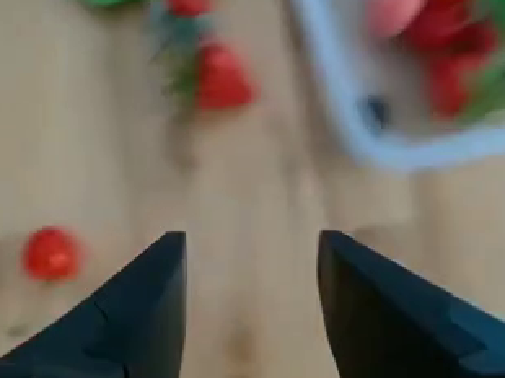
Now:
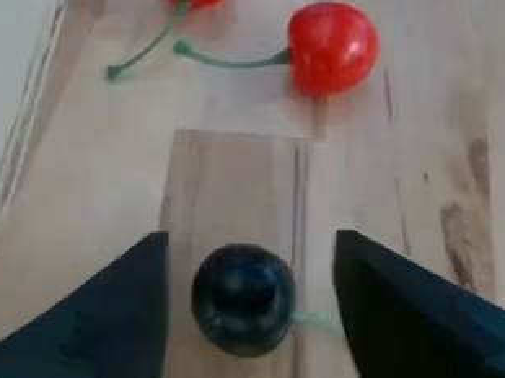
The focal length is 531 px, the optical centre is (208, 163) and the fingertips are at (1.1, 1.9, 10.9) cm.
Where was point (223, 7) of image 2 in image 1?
[75, 272]
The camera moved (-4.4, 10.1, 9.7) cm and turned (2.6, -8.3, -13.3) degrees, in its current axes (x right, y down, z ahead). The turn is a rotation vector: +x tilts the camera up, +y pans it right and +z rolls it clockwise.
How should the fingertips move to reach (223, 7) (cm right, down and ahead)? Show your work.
Match in image 1: (75, 272)
Lens distortion: small
Corrected for the turn = (75, 272) rotated by (-2.6, 8.3, 13.3) degrees = (129, 269)
Parallax in y = 269 - 7 = 262 px
Pixels from centre = 269 - 163 = 106 px
Depth = (focal length * move down - pixels from centre * move ahead) / parallax = (531 * 10.1 - 106 * 9.7) / 262 = (5363.1 - 1028.2) / 262 = 4334.9 / 262 = 16.5 cm
Right of the camera = (x - centre x) * depth / focal length = (223 - 208) * 16.5 / 531 = 0.5 cm
Down from the camera = (y - centre y) * depth / focal length = (7 - 163) * 16.5 / 531 = -4.8 cm
Offset = (right, down, depth) - fingertips = (0.5, -4.8, 16.5) - (1.1, 1.9, 10.9) = (-0.6, -6.7, 5.6) cm
Between the fingers? no
